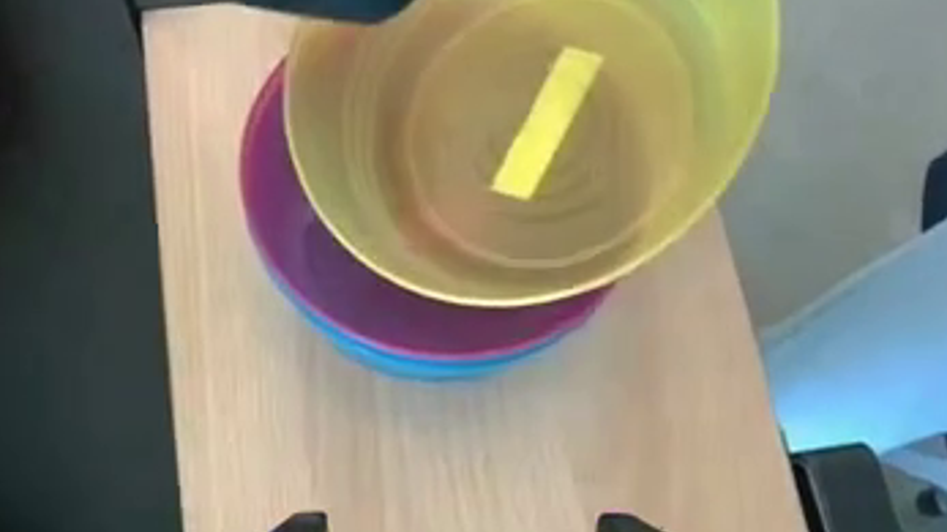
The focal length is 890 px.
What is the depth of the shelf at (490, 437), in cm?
28.6
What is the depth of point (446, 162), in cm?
25.9
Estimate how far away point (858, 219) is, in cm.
118.3
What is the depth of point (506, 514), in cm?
27.6
